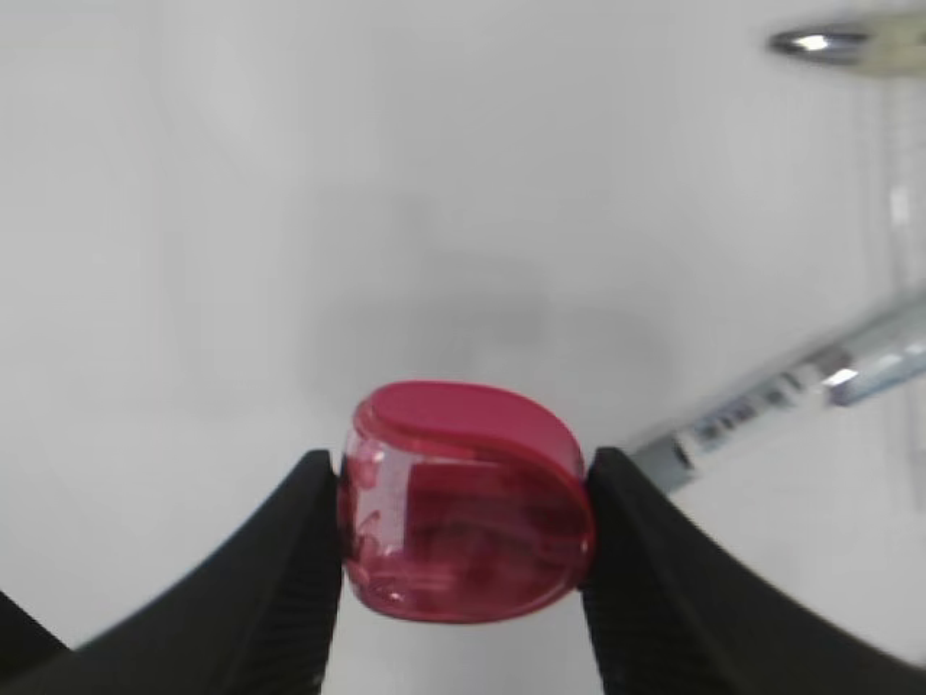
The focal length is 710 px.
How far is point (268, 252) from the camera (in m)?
0.17
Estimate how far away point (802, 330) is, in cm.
16.8
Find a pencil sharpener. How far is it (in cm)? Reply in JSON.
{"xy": [466, 503], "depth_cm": 10.9}
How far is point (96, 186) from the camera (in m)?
0.17
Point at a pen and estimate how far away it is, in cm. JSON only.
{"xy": [789, 388], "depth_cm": 16.6}
